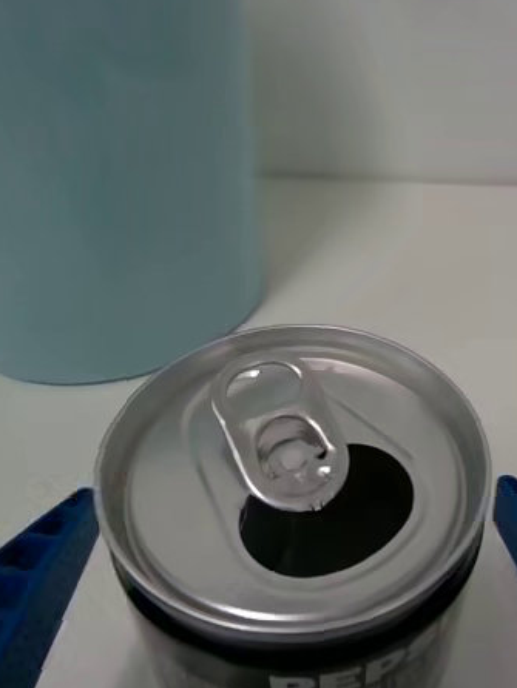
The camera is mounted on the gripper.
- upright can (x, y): (292, 525)
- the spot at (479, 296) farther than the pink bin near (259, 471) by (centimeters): Not in the image.
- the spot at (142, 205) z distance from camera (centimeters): 21
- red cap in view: N.
